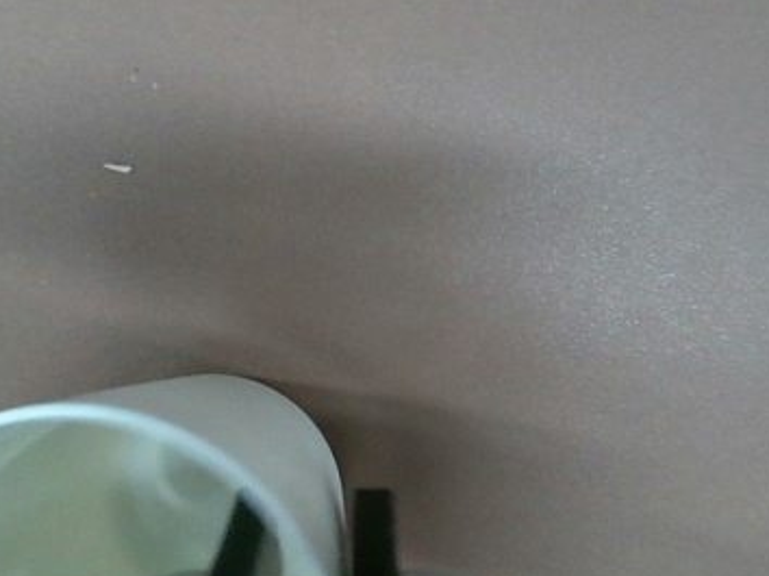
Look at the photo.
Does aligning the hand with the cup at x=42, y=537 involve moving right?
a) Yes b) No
b
